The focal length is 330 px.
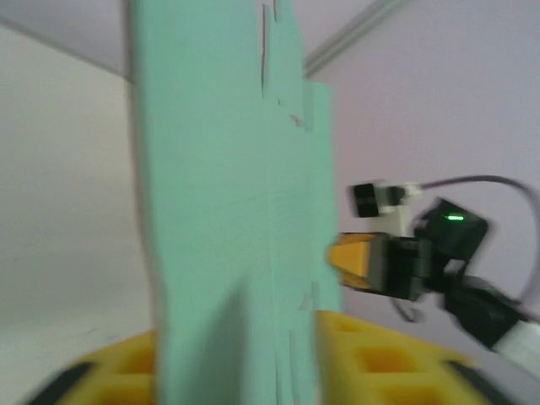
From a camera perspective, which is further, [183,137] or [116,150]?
[116,150]

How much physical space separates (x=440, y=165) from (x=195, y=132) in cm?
68.9

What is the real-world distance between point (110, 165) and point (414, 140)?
0.584 metres

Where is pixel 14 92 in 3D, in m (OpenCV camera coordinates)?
(-0.308, -0.135, 0.400)

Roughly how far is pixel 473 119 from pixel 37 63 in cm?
74.4

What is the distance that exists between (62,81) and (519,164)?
2.545 feet

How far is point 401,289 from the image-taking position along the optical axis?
32.6 centimetres

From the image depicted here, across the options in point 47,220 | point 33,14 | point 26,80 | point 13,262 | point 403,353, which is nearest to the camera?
point 403,353

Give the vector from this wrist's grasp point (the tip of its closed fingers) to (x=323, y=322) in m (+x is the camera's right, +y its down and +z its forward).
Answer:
(0.012, -0.005, -0.012)

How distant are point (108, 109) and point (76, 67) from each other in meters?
0.078

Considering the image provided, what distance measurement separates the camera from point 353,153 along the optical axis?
2.487 feet

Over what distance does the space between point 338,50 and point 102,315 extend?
724 millimetres

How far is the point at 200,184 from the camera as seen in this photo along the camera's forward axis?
94 mm

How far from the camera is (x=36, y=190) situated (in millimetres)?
359

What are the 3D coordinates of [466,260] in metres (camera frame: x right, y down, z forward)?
(0.226, 0.066, 0.372)

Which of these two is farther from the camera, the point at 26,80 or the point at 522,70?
the point at 522,70

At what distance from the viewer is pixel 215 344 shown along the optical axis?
3.30 inches

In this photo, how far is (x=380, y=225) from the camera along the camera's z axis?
37.1cm

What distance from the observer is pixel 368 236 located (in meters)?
0.334

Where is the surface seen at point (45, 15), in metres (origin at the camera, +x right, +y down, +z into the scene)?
(-0.330, -0.278, 0.488)

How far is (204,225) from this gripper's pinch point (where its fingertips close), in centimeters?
3.4

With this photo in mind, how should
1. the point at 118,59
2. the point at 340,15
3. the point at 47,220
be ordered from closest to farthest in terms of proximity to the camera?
the point at 47,220
the point at 118,59
the point at 340,15

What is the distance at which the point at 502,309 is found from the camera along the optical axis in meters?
0.358

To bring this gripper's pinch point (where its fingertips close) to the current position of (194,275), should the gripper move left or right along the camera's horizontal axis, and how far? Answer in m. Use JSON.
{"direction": "left", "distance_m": 0.021}

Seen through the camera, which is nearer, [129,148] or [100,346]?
[100,346]

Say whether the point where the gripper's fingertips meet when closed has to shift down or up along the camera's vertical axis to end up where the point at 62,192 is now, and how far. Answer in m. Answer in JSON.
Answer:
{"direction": "up", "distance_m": 0.046}

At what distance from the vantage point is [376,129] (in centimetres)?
73.1
